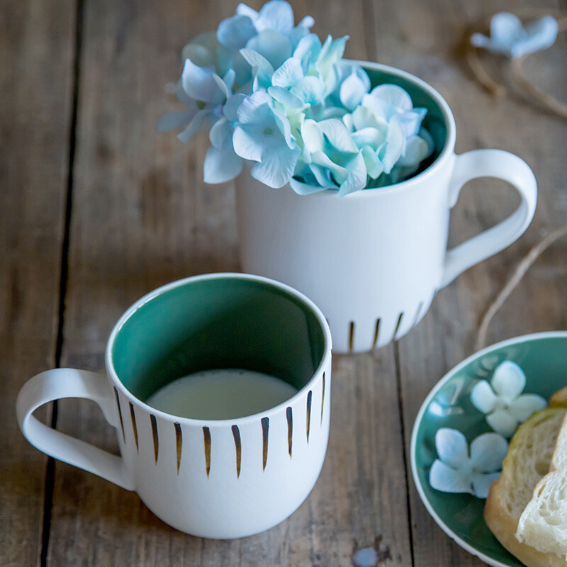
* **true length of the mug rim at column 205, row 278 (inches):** 3.3
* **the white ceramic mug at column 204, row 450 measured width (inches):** 3.9
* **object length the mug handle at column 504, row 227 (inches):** 2.5
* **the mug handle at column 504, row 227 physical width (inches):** 1.4
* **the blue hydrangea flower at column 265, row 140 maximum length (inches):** 1.4
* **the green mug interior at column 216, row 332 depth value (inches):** 19.9
